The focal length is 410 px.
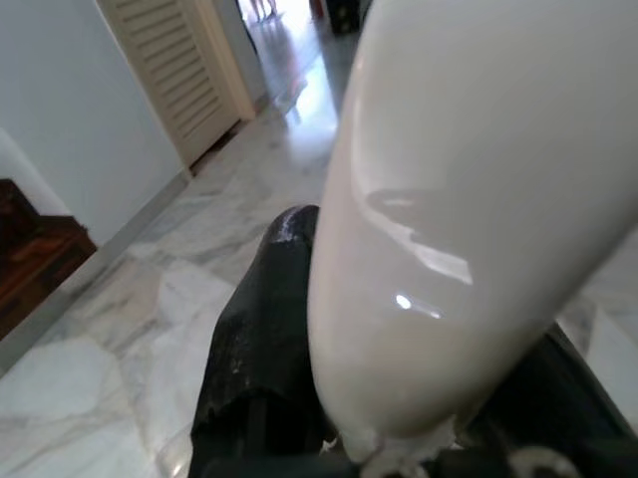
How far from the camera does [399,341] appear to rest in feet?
0.218

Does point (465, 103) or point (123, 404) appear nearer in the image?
point (465, 103)

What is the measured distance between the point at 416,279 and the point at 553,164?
0.080 ft

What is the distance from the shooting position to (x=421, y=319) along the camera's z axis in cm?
6.4

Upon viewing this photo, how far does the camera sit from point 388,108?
0.202ft

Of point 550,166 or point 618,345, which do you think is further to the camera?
point 618,345

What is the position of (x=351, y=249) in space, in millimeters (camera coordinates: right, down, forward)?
(5, 3, 67)

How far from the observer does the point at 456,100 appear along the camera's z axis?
56 millimetres

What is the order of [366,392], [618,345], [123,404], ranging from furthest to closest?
[123,404] > [618,345] > [366,392]

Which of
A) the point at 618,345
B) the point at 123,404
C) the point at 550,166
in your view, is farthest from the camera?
the point at 123,404

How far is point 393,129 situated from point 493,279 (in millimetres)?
27

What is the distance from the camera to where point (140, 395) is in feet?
3.306

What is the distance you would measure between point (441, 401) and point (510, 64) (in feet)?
0.182

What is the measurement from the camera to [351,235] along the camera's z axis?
66 millimetres

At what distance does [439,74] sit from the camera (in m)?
0.056

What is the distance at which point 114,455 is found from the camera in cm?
90.4

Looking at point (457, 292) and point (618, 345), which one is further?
point (618, 345)

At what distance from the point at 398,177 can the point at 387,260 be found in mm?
13

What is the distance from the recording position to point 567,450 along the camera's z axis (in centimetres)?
7.2

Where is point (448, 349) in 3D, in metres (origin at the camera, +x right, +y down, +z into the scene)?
(0.020, 0.018, 0.064)

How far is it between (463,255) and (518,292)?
0.41 inches

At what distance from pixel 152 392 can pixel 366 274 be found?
110.3cm

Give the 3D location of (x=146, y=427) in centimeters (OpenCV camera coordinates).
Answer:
(-40.5, 45.0, 93.5)
